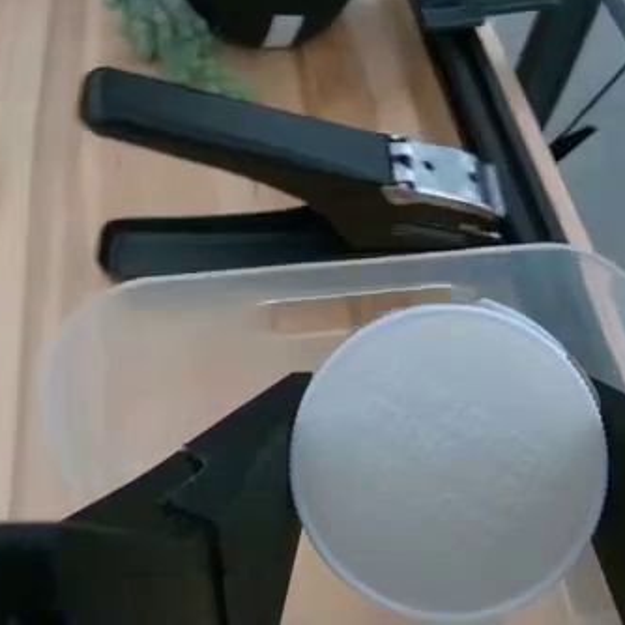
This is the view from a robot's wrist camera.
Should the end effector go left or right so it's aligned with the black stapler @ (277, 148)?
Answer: left
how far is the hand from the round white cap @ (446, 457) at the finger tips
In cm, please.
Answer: 2.6
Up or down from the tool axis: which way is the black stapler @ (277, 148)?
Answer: up
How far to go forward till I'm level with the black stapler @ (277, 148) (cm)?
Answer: 8.0
